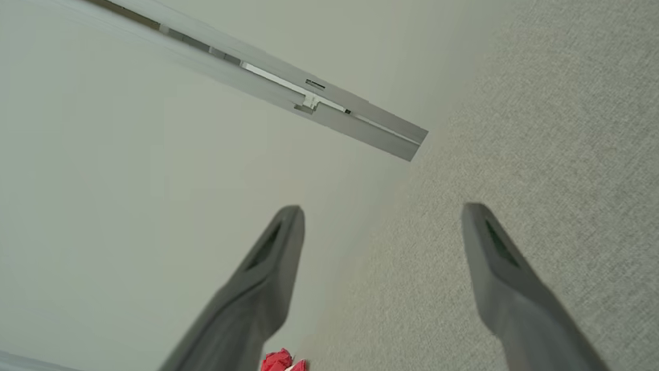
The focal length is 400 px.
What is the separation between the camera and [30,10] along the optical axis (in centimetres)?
68.2

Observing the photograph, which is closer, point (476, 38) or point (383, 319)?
point (383, 319)

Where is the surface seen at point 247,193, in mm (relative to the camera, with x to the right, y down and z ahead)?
(-171, 17, 854)

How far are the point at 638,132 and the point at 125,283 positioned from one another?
1062 mm

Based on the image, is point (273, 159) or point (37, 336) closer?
point (273, 159)

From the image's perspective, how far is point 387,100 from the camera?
0.739m

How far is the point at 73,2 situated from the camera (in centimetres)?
67.1

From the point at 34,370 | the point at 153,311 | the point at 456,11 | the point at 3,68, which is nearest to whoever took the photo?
the point at 456,11

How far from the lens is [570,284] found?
185 millimetres

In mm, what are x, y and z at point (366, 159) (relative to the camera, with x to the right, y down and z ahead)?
(76, -52, 806)

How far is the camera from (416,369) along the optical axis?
0.921 feet

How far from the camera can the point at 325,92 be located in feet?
2.413

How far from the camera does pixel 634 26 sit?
0.666 ft

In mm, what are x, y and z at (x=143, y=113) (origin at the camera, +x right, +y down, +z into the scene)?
(-344, -133, 769)

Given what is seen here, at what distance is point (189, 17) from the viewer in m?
0.678

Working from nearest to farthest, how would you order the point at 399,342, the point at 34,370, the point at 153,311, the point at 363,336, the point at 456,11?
the point at 399,342 → the point at 363,336 → the point at 456,11 → the point at 153,311 → the point at 34,370

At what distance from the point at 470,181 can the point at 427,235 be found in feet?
0.203

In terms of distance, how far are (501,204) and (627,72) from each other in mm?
105

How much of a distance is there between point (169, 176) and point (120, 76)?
209 millimetres

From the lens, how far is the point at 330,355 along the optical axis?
46.3cm

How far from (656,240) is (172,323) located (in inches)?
43.54

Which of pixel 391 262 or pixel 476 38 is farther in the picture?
pixel 476 38

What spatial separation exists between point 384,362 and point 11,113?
32.55 inches
